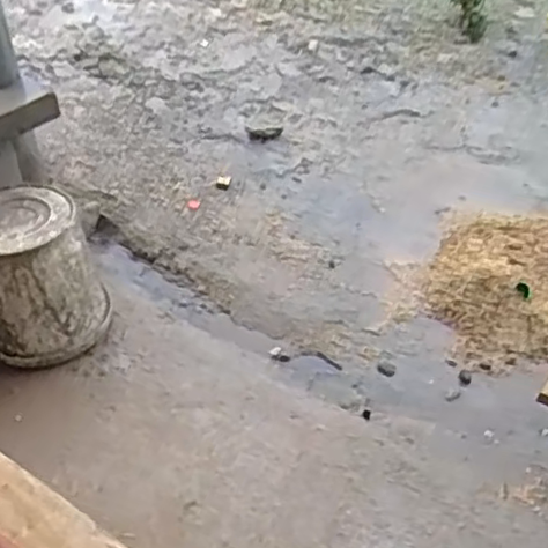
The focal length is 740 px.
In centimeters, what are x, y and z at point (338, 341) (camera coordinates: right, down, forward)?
(15.2, 16.0, 174.2)

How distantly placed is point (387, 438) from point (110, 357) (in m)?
0.650

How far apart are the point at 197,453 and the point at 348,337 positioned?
484 mm

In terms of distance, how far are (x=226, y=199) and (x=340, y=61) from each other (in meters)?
0.887

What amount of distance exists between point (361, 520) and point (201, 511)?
11.69 inches

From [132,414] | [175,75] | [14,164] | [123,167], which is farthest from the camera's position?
[175,75]

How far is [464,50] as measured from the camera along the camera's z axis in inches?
106.11

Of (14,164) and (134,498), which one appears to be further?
(14,164)

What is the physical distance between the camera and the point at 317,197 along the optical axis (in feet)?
7.147

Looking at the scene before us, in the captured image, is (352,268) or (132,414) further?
(352,268)

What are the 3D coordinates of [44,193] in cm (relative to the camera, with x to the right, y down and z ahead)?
(-49.7, -17.4, 161.8)

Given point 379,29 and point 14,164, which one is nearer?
point 14,164

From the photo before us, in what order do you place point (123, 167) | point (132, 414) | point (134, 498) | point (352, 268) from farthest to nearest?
1. point (123, 167)
2. point (352, 268)
3. point (132, 414)
4. point (134, 498)

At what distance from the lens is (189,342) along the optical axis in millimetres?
1744

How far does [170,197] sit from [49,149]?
41.7 cm

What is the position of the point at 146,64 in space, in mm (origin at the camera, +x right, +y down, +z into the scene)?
(-453, -744, 2656)

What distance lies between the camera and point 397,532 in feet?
4.316

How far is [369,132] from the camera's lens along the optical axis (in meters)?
2.410

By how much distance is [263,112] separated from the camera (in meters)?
2.472

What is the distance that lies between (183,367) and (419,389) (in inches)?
21.04

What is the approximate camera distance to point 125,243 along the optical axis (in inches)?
78.85

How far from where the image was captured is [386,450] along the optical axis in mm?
1464

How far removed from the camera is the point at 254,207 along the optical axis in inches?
82.25
